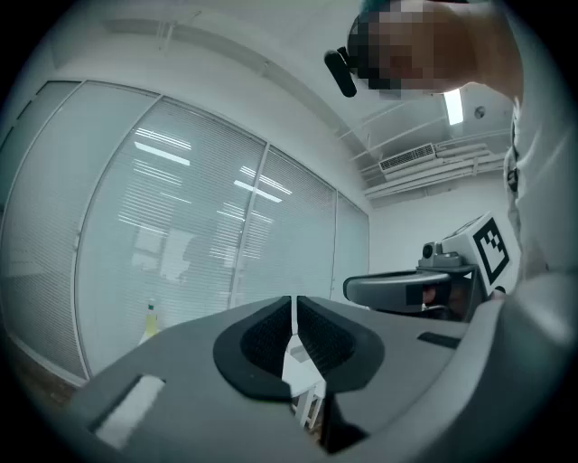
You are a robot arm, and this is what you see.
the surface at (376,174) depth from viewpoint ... 236 cm
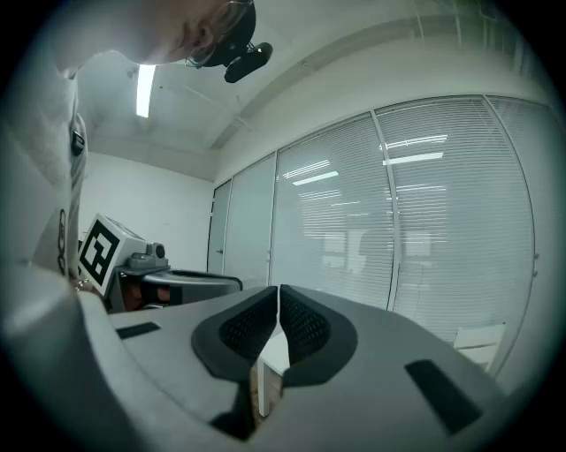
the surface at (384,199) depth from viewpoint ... 77 cm
